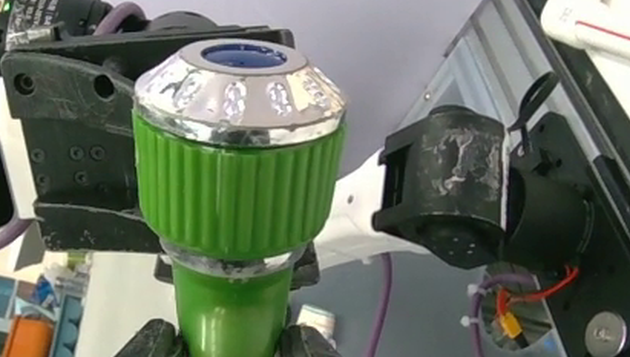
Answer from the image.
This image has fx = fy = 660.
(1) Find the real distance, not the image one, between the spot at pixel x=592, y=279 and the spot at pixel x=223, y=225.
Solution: 15.5 in
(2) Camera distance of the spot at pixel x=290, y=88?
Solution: 4.0 in
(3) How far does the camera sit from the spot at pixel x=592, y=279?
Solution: 17.3 in
